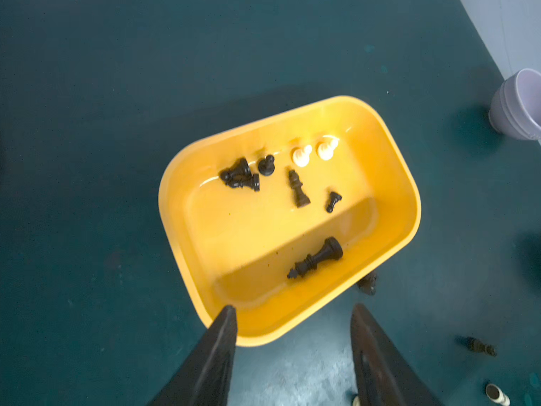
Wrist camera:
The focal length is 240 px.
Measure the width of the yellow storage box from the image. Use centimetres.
Roughly 16.3 centimeters.
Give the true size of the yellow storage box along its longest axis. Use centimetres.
About 23.9 centimeters.
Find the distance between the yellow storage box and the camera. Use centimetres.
25.6 centimeters.
